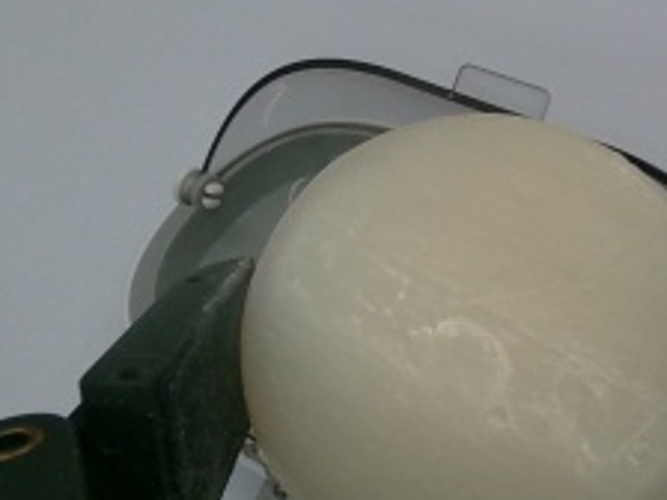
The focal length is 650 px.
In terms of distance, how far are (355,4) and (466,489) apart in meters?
0.207

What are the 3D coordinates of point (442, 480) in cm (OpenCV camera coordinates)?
(1.3, 2.7, 7.4)

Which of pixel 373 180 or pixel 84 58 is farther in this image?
pixel 84 58

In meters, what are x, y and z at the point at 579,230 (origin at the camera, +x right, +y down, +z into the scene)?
(0.032, -0.003, 0.081)

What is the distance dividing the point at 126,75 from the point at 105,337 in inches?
4.16

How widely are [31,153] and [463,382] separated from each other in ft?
0.731

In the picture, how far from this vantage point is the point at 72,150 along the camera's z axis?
248mm

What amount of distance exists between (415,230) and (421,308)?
0.035 ft

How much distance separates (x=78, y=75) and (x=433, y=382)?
9.17 inches

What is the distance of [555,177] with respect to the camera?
0.280ft

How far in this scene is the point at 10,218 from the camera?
242mm

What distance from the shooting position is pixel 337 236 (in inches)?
3.40

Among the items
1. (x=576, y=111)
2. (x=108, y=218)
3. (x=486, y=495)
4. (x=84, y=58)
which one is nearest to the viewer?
(x=486, y=495)

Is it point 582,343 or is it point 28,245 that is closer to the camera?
point 582,343

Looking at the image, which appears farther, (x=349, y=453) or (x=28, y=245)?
(x=28, y=245)

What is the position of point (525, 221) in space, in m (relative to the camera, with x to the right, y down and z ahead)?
(0.025, -0.004, 0.082)

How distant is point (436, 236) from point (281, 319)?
2.3 centimetres

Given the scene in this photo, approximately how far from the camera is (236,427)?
88 mm

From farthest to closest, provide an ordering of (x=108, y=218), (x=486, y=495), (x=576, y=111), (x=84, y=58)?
(x=84, y=58) → (x=108, y=218) → (x=576, y=111) → (x=486, y=495)

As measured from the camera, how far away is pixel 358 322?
3.18 inches

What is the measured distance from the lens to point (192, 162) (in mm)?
231

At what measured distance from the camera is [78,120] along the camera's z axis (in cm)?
25.5

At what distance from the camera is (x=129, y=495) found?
70 mm
